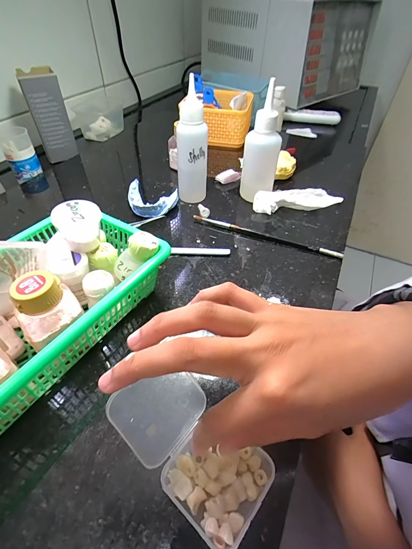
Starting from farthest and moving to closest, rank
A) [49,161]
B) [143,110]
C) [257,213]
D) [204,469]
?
1. [143,110]
2. [49,161]
3. [257,213]
4. [204,469]

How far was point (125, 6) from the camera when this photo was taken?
898 millimetres

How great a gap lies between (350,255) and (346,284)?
16.3 centimetres

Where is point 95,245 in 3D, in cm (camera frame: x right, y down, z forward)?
(-10.1, -2.6, 25.7)

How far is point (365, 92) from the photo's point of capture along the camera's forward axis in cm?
92.6

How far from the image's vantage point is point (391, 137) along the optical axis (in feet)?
3.818

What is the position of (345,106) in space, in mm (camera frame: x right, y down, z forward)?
(426, -514, 859)

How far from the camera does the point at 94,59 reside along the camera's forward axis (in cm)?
63.9

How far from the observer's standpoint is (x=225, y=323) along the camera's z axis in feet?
0.493

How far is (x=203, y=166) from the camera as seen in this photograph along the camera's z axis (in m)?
0.375

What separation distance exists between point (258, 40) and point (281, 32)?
0.090 meters

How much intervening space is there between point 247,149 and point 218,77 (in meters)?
0.487

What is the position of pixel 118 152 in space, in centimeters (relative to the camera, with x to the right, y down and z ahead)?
(-23.7, -32.8, 75.6)

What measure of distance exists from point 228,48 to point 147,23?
344 mm

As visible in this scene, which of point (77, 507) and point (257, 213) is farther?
point (257, 213)

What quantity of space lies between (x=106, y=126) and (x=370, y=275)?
4.797ft

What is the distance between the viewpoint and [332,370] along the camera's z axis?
0.451ft

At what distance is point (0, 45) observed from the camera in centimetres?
63.9

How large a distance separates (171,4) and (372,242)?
1.328 m

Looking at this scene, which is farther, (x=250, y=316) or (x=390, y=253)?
(x=390, y=253)

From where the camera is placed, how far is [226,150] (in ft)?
1.796

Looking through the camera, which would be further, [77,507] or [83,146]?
[83,146]

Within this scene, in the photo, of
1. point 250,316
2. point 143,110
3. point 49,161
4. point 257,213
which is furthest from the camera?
point 143,110
